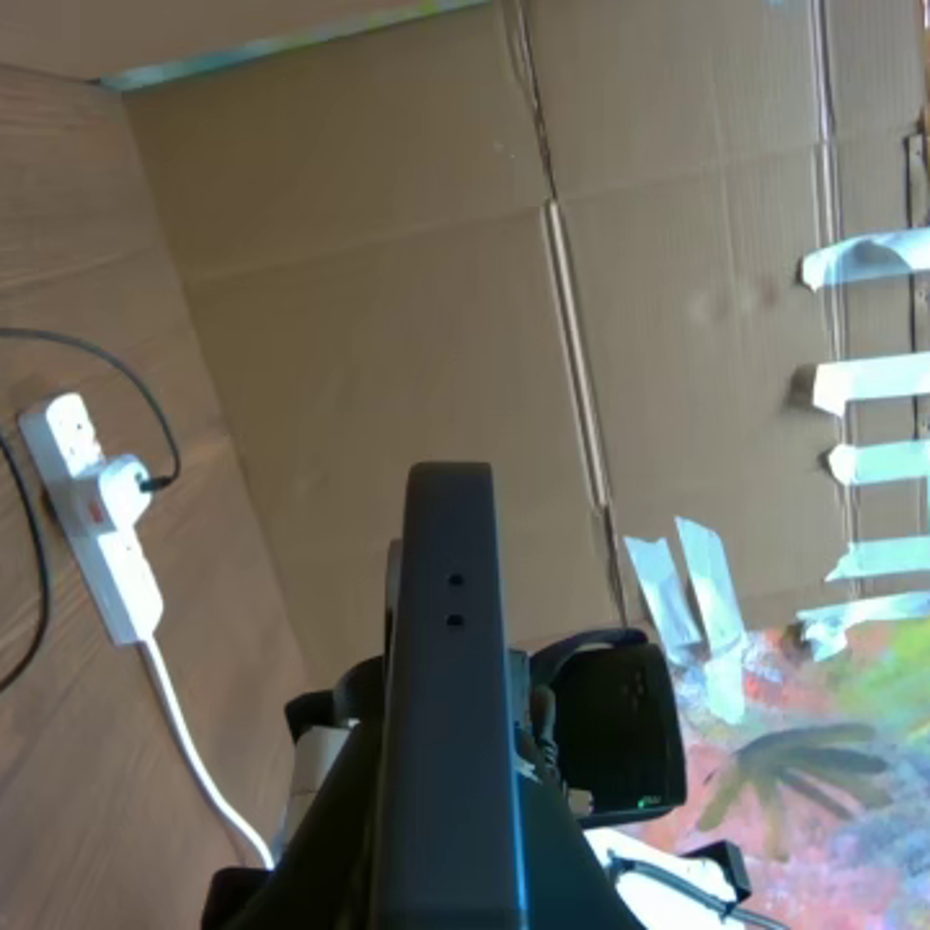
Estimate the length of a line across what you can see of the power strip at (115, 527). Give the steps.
Actual span ≈ 20.2 cm
Endpoints: (59, 399), (157, 621)
Apparent span = √((157 - 59)² + (621 - 399)²) = 243 px
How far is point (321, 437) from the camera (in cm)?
103.8
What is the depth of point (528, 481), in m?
1.051
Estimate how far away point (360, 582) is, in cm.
110.7
